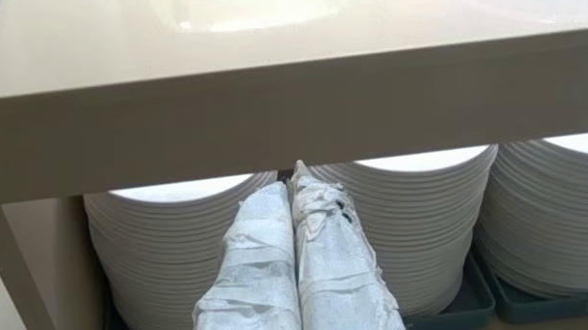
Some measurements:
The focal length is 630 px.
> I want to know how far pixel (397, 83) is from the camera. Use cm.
The camera is 47.3 cm from pixel (397, 83).
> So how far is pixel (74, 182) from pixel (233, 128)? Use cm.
That's roughly 13.7 cm.
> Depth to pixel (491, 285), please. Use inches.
Approximately 33.9 in.
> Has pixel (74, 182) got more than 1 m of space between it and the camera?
Nope.
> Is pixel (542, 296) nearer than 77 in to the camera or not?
Yep.
